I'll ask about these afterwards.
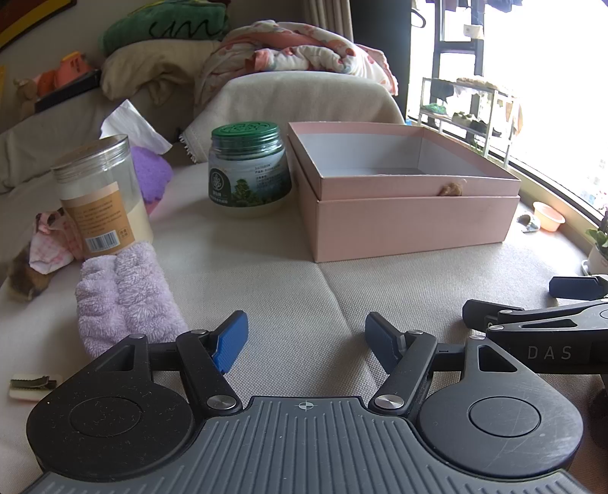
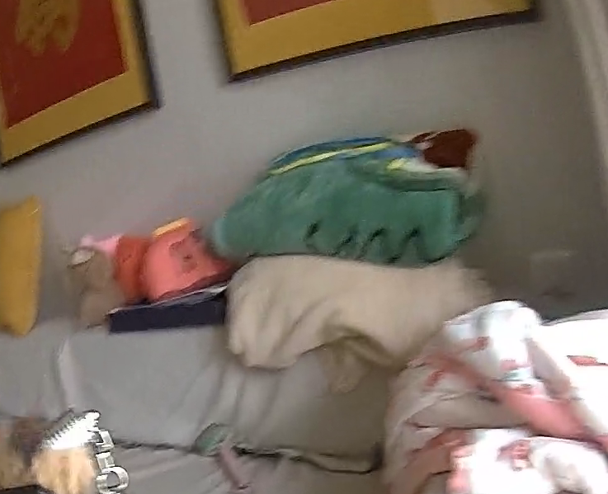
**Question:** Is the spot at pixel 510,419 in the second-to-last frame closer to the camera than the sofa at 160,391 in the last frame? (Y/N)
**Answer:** Y

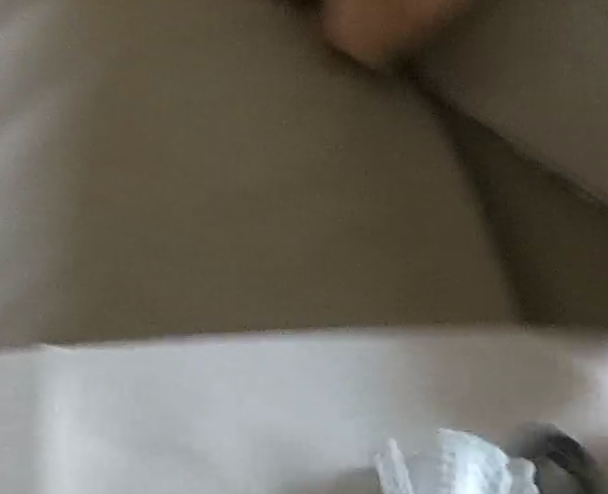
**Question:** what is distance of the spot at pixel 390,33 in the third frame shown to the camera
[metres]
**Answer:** roughly 0.448m

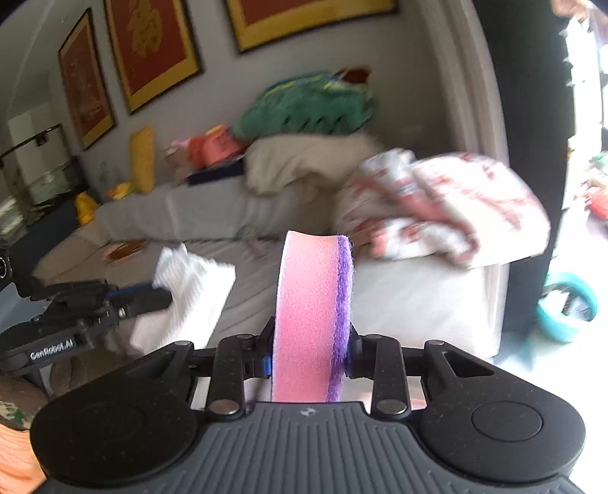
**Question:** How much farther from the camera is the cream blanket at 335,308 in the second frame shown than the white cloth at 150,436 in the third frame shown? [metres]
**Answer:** 0.899m

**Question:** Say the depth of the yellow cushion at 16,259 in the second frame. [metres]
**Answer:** roughly 1.730m

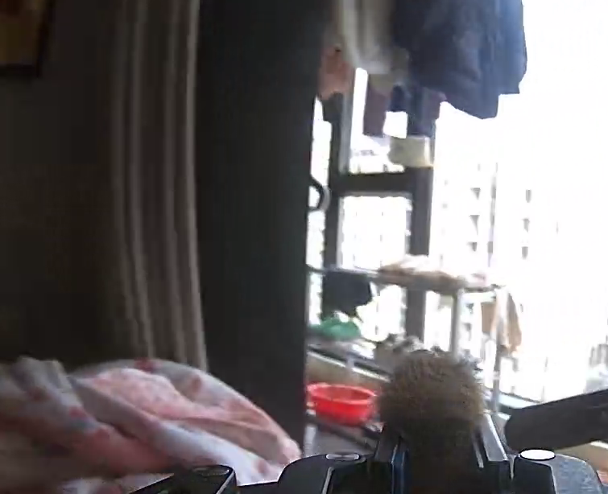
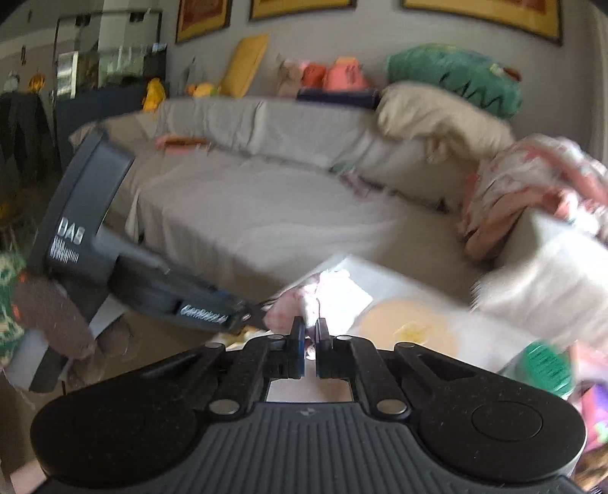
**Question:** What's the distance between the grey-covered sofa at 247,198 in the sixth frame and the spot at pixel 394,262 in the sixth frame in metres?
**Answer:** roughly 0.448m

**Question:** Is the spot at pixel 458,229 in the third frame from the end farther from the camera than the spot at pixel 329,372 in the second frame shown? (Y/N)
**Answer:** N

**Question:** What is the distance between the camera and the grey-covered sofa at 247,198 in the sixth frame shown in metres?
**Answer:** roughly 0.777m

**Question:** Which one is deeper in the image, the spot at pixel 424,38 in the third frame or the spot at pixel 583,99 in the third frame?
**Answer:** the spot at pixel 424,38 in the third frame

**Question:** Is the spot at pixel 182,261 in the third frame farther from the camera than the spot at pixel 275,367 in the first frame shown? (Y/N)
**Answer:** Y

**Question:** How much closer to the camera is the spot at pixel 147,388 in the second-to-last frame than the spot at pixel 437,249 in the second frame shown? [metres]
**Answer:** 0.276m

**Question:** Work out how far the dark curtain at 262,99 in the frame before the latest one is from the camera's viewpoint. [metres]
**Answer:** roughly 1.088m

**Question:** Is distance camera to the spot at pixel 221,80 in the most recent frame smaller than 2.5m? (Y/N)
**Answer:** Y

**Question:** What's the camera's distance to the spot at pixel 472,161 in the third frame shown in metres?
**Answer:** roughly 0.425m

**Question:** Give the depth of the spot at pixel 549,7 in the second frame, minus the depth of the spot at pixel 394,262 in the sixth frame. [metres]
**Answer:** 0.532m

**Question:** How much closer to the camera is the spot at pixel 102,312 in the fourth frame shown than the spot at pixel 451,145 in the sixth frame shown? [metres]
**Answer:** 0.607m

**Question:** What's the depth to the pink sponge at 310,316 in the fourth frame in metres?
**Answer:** roughly 0.095m

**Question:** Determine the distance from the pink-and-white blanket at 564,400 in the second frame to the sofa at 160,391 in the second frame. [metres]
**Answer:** roughly 0.999m

